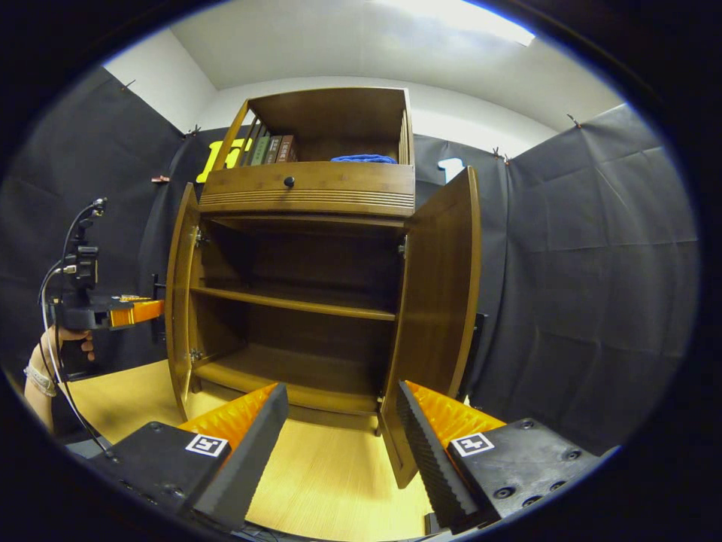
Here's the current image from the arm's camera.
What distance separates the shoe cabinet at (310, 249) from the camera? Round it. 87 cm
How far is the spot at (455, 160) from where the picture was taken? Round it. 109 cm
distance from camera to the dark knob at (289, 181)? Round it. 50 cm
